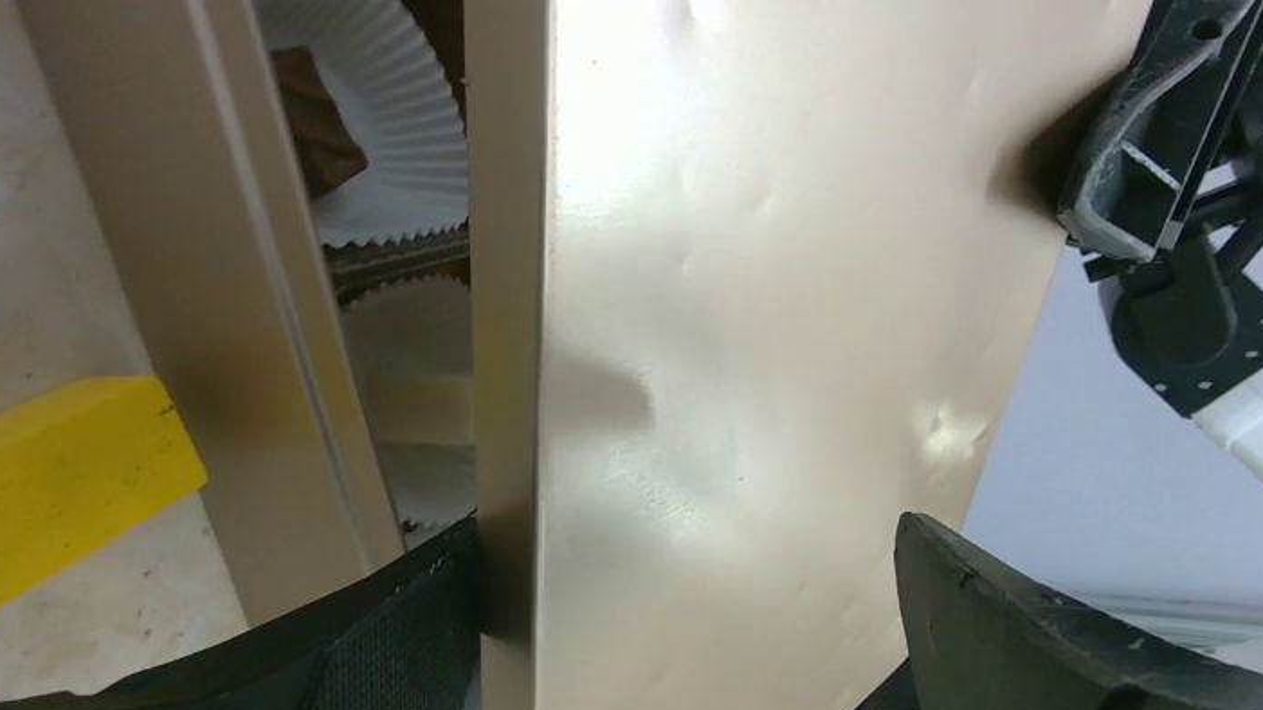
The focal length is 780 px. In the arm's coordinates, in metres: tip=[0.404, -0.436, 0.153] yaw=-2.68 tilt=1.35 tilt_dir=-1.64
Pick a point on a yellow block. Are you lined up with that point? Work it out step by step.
Yellow block: at (42, 482)
Going straight down, the gripper lands at: (685, 533)
Gap right in the image ≈ -0.058 m
Gap up in the image ≈ 0.009 m
Image right, in the arm's axes = (cos(yaw), sin(yaw)) = (cos(-2.68), sin(-2.68)) = (-0.895, -0.445)
Image up, in the arm's axes = (-sin(yaw), cos(yaw)) = (0.445, -0.895)
Move = gap right × image right + gap up × image up = -0.058 × (-0.895, -0.445) + 0.009 × (0.445, -0.895) = (0.056, 0.018) m
New position = tip + move = (0.404, -0.436) + (0.056, 0.018) = (0.460, -0.418) m
Distance to move = √(0.056² + 0.018²) = 0.059 m
Lined up (within 0.02 m)? 0.059 ≥ 0.02, so no
